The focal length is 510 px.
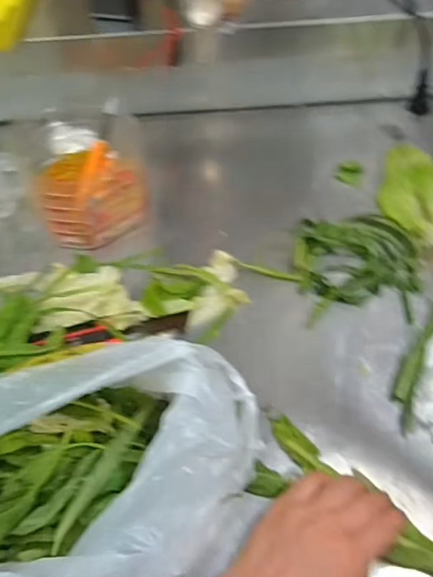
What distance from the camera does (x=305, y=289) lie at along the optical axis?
1.784 feet

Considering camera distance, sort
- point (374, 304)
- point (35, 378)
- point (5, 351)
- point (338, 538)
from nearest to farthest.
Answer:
point (35, 378) < point (338, 538) < point (5, 351) < point (374, 304)

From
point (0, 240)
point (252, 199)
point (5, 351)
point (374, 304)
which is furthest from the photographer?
point (252, 199)

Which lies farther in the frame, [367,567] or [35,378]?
[367,567]

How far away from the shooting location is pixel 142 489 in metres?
0.347

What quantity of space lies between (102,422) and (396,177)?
0.446 m

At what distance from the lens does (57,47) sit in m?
0.670

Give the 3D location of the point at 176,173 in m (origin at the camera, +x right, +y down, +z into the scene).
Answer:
(-0.090, -0.253, 1.122)

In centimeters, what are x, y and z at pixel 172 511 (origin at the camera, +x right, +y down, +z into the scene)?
(-3.0, 15.1, 34.5)

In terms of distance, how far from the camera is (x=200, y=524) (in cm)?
35.9

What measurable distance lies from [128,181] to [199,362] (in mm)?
257

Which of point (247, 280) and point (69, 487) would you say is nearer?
point (69, 487)

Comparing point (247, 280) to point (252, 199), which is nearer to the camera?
point (247, 280)

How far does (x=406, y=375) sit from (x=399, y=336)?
0.047m

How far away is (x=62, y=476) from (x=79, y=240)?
0.272 m

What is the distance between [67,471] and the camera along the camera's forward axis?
37.9 centimetres

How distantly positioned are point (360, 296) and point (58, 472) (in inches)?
13.48

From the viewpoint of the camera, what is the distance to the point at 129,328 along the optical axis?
1.616 ft

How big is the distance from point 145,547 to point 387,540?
18.0 cm

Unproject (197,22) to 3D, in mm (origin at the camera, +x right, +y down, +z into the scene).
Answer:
(-22, -302, 580)

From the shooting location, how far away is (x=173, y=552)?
343mm

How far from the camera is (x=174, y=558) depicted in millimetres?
343

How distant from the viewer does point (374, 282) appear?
0.550 metres
